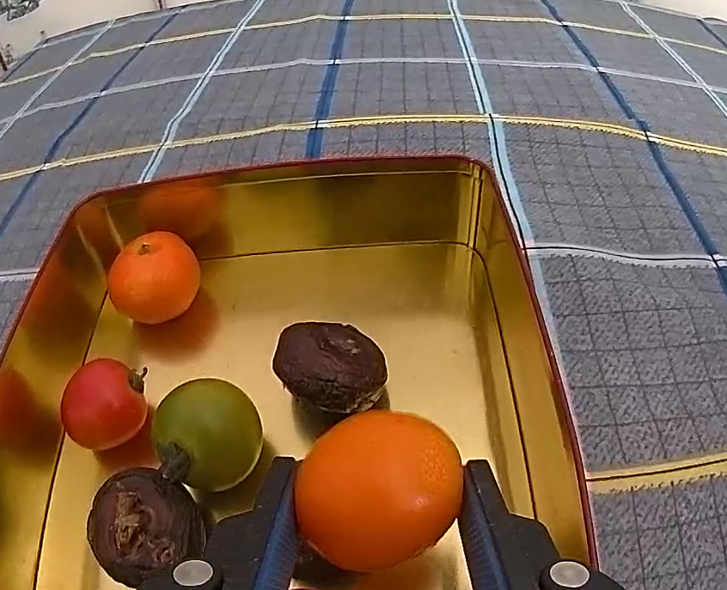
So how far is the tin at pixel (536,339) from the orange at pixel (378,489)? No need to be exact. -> ~75 millimeters
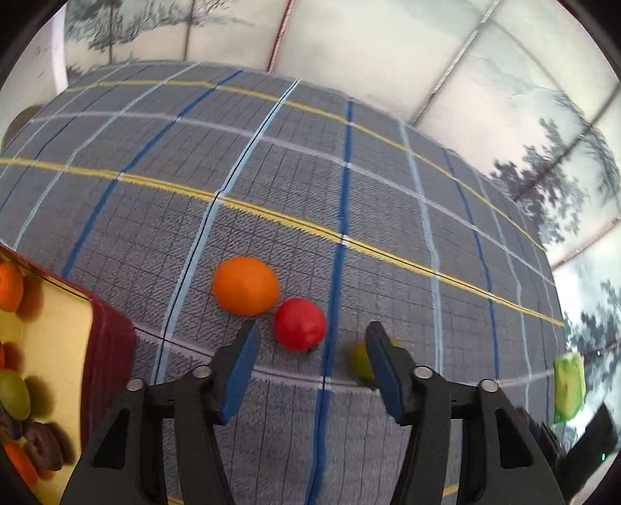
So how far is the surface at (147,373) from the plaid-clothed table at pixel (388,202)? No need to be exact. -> ~258 millimeters
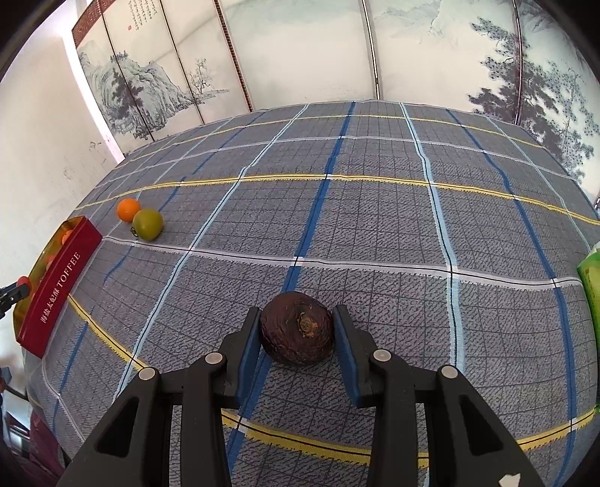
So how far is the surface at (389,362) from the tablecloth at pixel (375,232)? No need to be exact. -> ~112 millimeters
